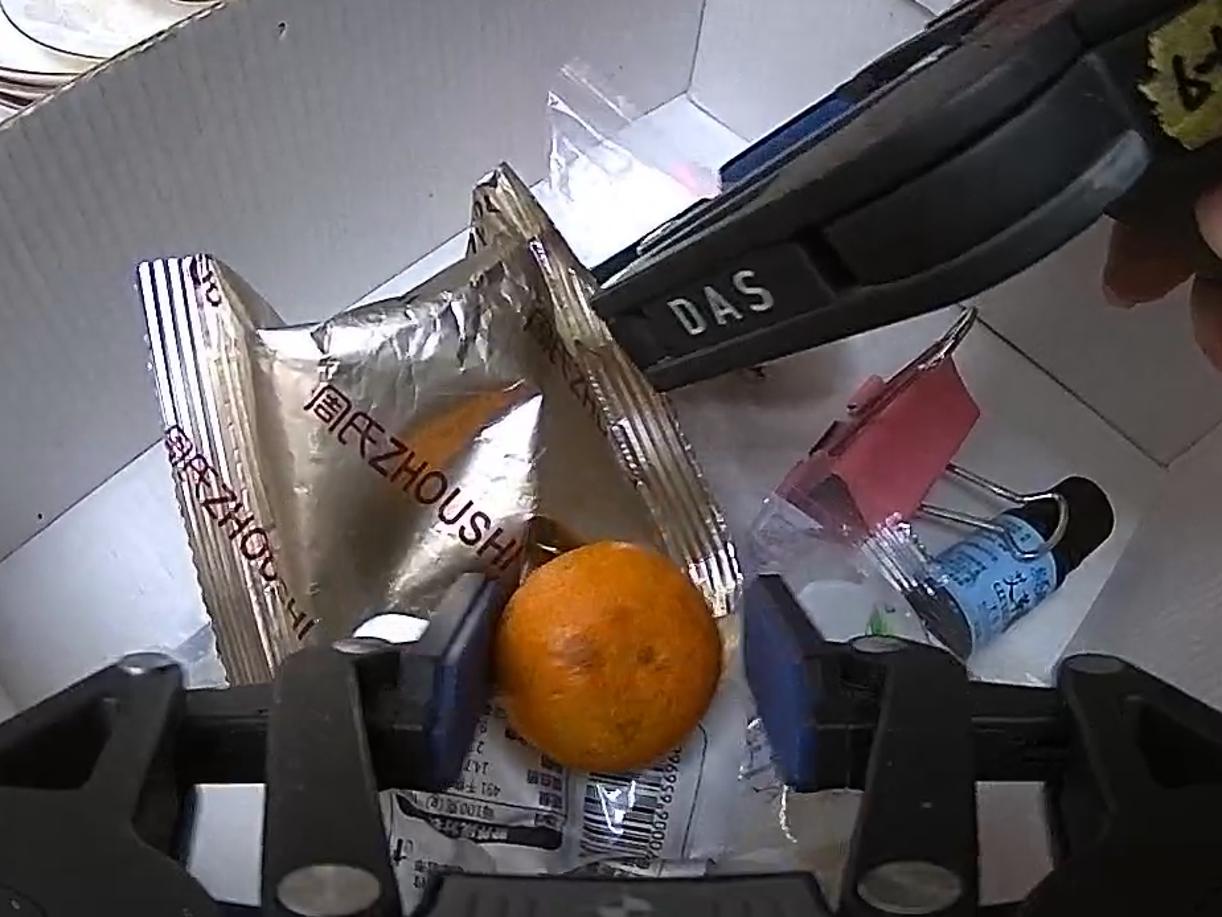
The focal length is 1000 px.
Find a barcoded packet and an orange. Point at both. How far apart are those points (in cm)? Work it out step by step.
Barcoded packet: at (554, 818), depth ≈ 15.3 cm
Orange: at (607, 655), depth ≈ 14.0 cm
Gap across the image ≈ 3.5 cm
Depth gap = 15.3 − 14.0 = 1.3 cm
Straight-line distance = √(gap across the image² + depth gap²) = √(3.5² + 1.3²) = 3.7 cm
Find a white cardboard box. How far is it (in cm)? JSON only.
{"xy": [316, 103], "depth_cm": 20.9}
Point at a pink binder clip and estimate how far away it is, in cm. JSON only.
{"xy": [898, 441], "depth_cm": 22.7}
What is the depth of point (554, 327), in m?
0.175
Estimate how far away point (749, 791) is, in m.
0.162
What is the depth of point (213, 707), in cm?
9.1
